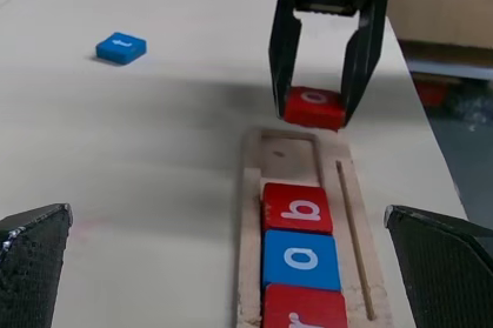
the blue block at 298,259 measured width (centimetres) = 3
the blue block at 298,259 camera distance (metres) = 0.20
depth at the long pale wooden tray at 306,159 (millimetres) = 269
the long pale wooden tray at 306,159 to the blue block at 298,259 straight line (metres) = 0.09
